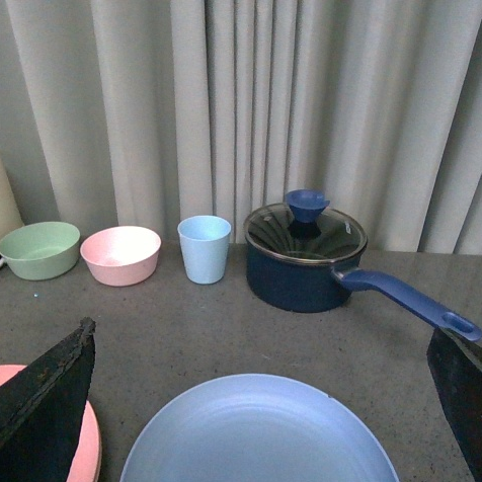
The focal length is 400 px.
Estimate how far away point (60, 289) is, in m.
0.579
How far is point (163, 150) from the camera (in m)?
0.645
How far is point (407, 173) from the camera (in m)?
0.628
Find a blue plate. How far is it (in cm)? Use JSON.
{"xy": [260, 436], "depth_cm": 37.6}
